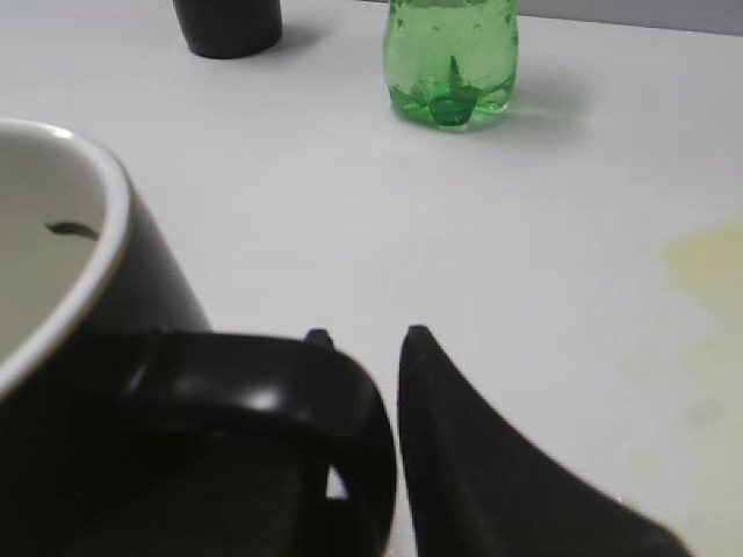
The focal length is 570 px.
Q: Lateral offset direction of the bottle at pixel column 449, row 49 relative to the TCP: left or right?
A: Right.
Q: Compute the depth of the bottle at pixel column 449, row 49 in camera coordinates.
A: 9.1 inches.
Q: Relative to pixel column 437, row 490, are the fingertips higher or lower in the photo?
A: Higher.
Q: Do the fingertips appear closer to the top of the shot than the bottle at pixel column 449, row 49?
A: No.
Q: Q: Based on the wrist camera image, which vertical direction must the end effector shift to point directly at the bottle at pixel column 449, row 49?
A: Up.
